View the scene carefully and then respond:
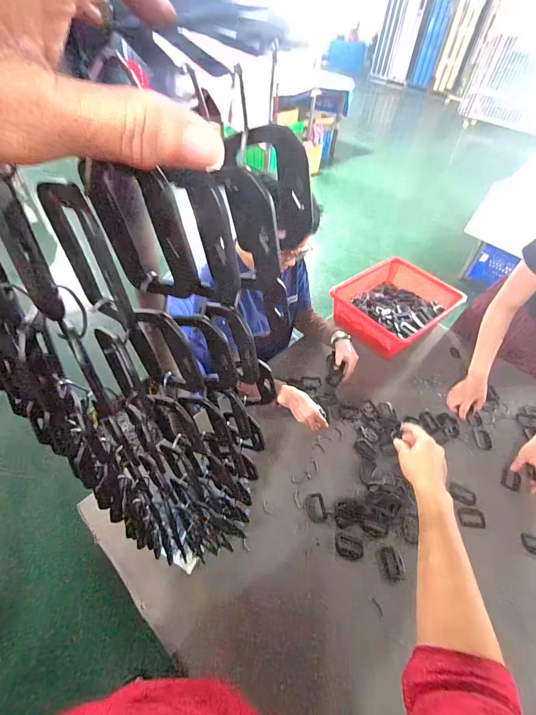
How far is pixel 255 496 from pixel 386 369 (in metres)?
0.553

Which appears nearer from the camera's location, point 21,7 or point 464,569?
point 21,7

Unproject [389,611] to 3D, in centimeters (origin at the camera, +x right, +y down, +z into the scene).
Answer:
(23.4, 48.9, 65.1)

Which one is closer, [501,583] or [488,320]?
[501,583]

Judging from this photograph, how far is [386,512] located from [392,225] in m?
2.348

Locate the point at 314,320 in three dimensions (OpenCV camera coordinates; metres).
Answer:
(0.153, -0.124, 1.118)

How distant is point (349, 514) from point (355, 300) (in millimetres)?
715

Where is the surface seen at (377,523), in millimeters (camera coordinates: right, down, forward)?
(242, 369, 751)

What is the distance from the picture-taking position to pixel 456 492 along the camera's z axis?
0.834 metres

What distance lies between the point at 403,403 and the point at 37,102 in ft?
3.469

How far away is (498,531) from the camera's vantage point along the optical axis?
2.541 ft

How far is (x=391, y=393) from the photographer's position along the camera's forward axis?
3.407 ft

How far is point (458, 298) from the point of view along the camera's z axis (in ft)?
3.764

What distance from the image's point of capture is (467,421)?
94.5 centimetres

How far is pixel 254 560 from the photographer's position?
2.349ft

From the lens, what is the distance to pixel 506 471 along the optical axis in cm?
85.7

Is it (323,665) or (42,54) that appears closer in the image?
(42,54)

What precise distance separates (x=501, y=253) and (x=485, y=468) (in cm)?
197.9

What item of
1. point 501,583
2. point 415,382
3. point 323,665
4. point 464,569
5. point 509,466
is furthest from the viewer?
point 415,382

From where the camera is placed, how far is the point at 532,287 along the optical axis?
2.713 feet

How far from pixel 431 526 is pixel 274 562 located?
410 millimetres

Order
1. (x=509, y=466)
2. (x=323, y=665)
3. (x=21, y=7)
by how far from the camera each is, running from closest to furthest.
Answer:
(x=21, y=7) < (x=323, y=665) < (x=509, y=466)

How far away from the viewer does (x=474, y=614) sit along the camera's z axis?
0.347m
